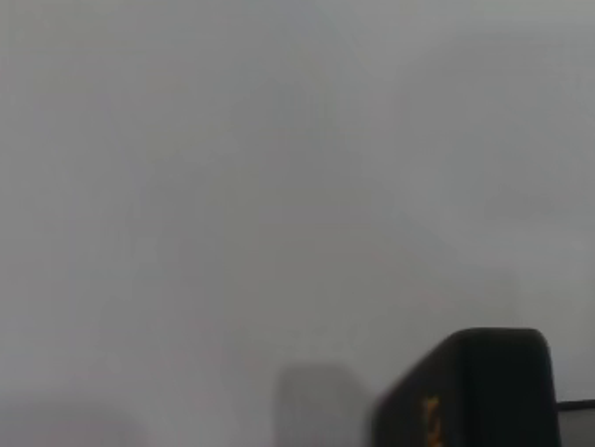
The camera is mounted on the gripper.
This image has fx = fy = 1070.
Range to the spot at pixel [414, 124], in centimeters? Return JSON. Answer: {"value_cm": 30.4}
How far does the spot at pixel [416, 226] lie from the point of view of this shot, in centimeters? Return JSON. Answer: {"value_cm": 29.1}
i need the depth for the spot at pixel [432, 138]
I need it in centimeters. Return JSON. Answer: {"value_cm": 30.3}
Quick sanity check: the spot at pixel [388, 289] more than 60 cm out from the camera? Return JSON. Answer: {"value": false}
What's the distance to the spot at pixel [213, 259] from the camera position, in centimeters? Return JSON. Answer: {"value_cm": 28.2}
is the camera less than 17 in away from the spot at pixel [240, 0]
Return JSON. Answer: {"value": true}
